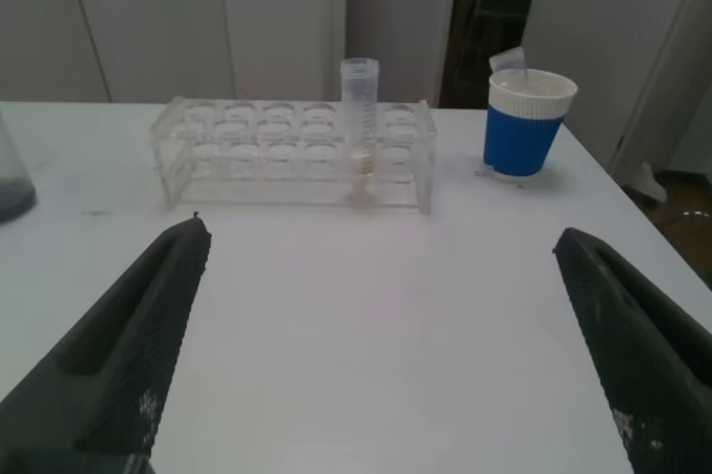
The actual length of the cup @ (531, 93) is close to 10 cm.
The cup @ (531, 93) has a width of 6 cm.
